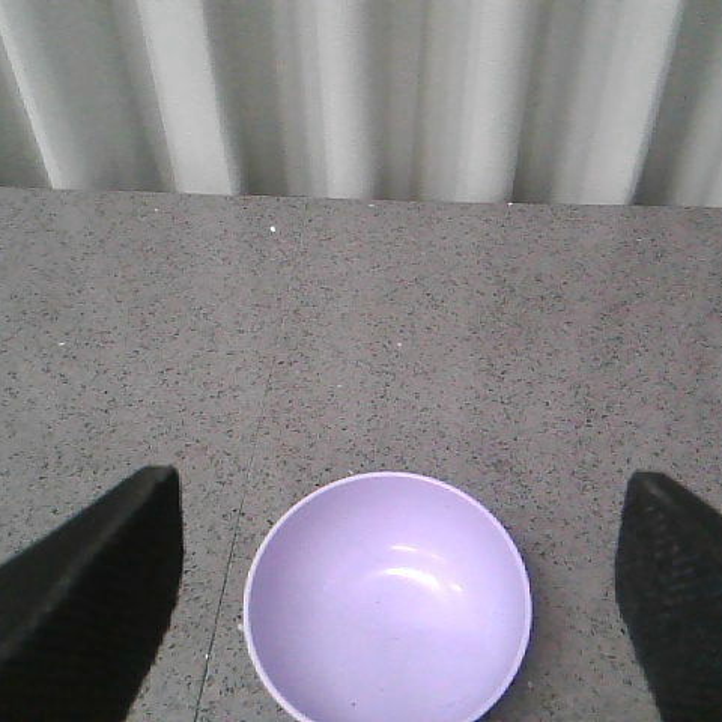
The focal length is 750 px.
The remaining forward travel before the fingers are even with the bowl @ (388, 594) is 22.1cm.
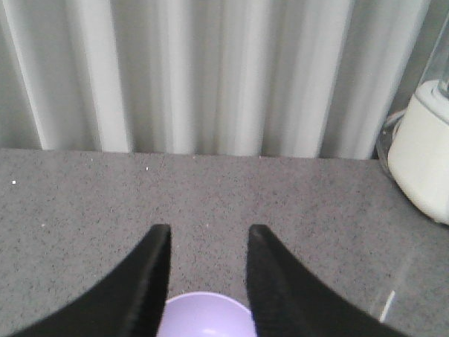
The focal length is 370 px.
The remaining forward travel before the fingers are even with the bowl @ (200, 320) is 21.2cm.
